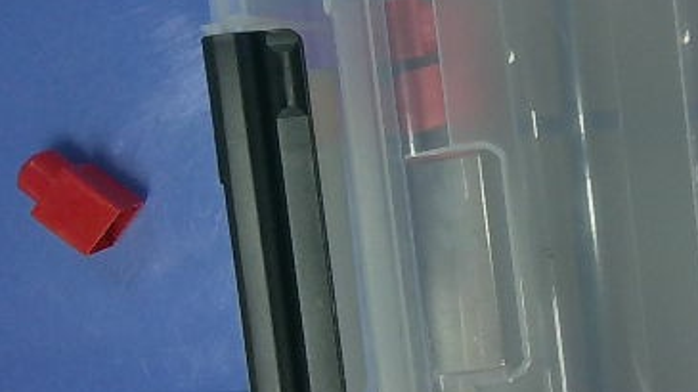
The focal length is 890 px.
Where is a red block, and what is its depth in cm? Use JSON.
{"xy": [85, 207], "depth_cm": 45.5}
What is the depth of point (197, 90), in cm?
47.8
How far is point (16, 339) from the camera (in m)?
0.49
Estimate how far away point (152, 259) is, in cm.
48.3
